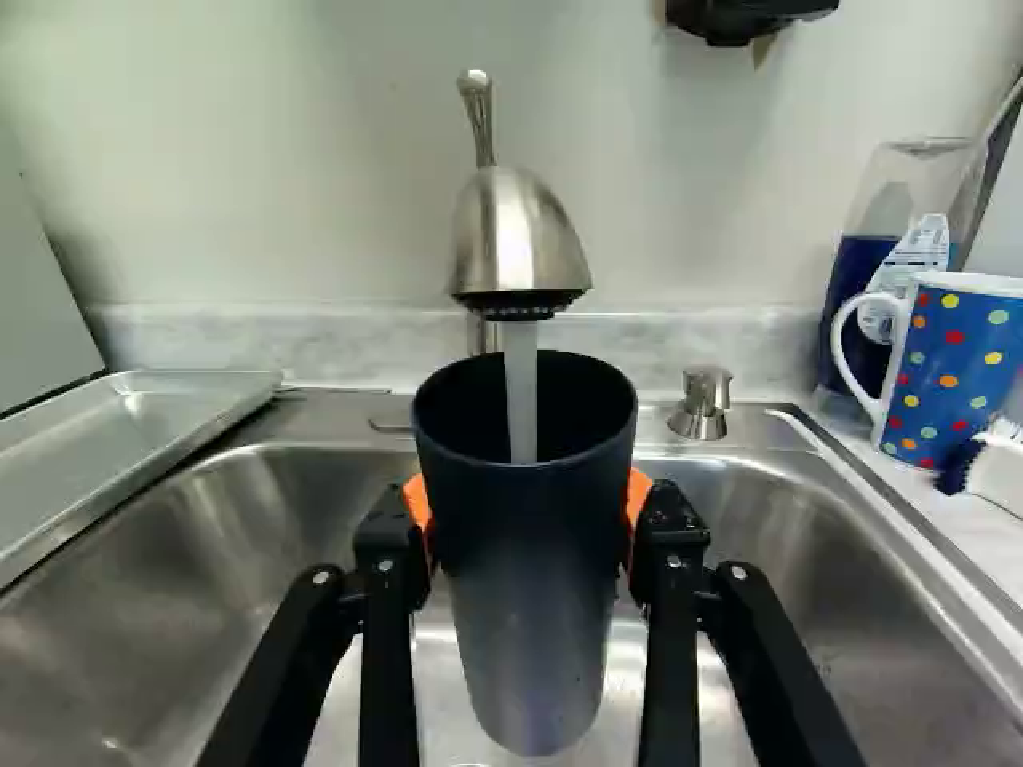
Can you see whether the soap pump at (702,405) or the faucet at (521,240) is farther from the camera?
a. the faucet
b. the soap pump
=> b
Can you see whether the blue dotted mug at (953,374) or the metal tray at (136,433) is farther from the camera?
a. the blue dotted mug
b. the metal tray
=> b
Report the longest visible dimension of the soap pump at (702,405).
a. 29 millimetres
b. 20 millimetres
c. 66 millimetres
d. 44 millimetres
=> c
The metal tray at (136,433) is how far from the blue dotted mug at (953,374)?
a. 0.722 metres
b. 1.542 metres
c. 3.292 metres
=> a
